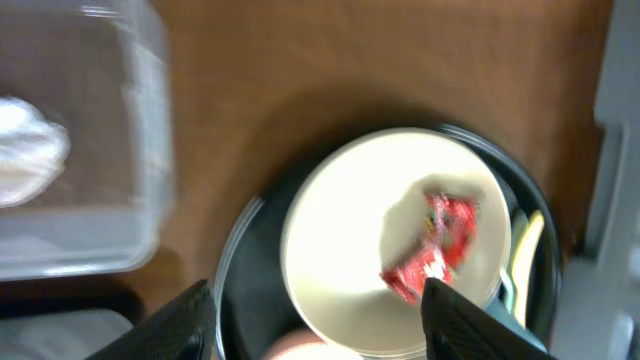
Is the right half of the image free of the crumpled white wrapper located at (25,150)?
Yes.

Should a person facing the camera turn right to look at the crumpled white wrapper located at (25,150)?
Yes.

